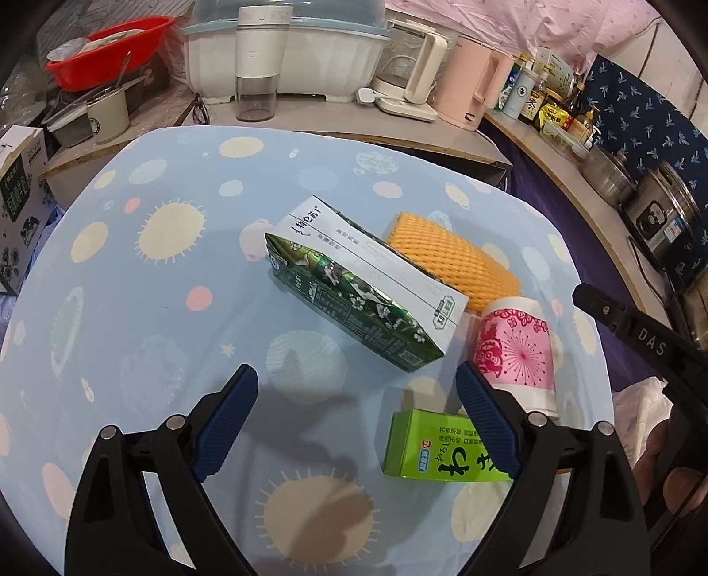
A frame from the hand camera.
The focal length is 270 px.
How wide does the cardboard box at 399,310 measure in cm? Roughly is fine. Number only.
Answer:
5
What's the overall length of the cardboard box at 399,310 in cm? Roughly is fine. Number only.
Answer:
12
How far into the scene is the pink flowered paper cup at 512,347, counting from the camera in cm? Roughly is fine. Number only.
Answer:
15
